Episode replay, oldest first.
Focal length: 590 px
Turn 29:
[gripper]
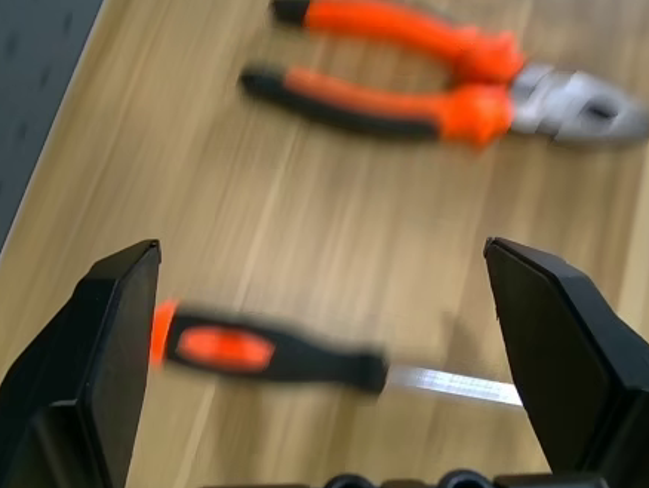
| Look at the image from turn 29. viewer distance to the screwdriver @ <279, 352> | 21.1cm |
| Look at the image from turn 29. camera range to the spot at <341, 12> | 24.2cm |
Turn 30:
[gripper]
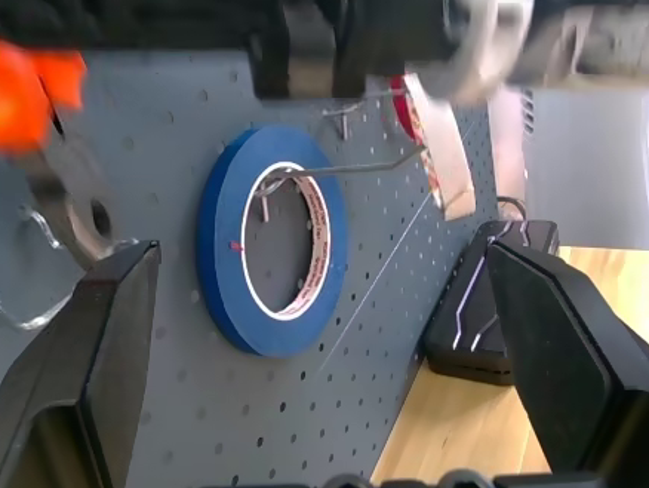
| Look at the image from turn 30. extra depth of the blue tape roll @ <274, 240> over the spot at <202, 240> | 5.2cm |
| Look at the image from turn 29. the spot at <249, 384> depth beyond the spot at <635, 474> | 13.6cm |
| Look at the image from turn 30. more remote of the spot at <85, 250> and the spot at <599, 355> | the spot at <85, 250> |
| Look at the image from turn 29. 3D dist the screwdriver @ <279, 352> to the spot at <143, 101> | 12.2cm |
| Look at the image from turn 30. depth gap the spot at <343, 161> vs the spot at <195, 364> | 11.5cm |
